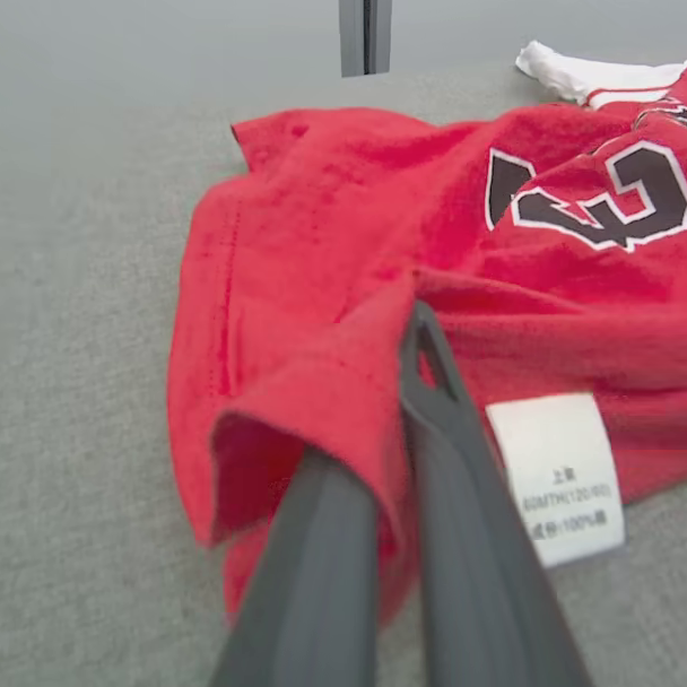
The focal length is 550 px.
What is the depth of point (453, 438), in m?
0.07
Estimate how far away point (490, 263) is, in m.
0.19
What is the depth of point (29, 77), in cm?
56.0
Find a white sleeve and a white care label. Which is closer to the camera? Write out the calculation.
White sleeve: pixel (585, 79), depth ~ 32.9 cm
White care label: pixel (571, 509), depth ~ 12.1 cm
Compare the depths: 12.1 < 32.9
Answer: white care label
